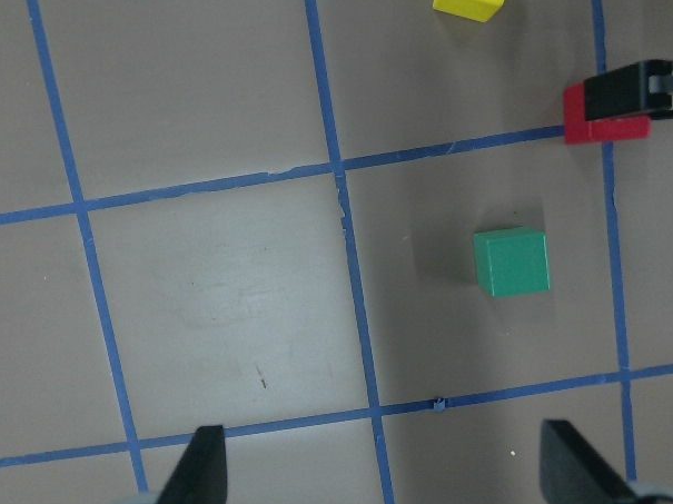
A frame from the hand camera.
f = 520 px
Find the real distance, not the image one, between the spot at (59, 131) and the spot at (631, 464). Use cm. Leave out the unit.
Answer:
62.6
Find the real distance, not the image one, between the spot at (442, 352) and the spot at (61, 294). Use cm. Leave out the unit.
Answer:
36.3
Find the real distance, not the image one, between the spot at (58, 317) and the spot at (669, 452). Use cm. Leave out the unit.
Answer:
60.5
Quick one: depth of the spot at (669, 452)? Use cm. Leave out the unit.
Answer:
50.3
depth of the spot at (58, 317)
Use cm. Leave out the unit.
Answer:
49.0
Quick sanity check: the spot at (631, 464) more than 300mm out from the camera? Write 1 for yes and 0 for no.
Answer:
1
